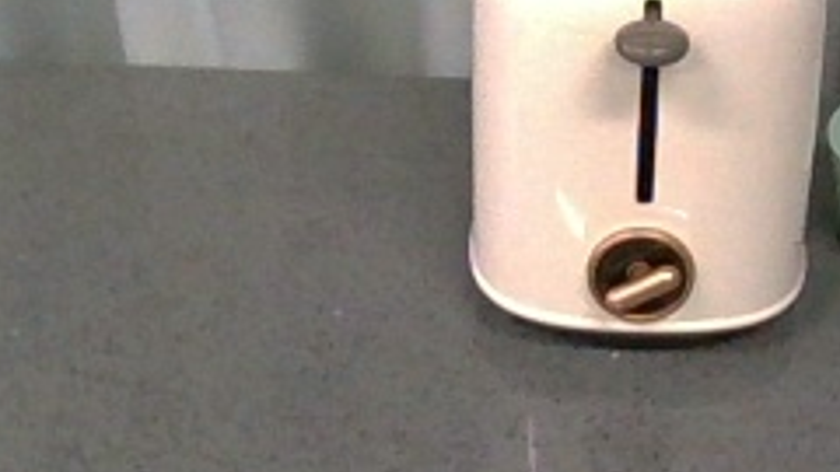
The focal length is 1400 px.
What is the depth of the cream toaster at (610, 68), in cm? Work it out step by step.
Real size ~ 12.4 cm
Endpoints: (473, 67), (819, 71)
Apparent size = sqrt((819 - 473)**2 + (71 - 67)**2) = 346 px
Distance = focal length * real size / apparent size = 1400 * 12.4 / 346 = 50.2 cm
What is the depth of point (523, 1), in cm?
47.8
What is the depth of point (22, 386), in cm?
53.0
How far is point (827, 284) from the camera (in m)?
0.599
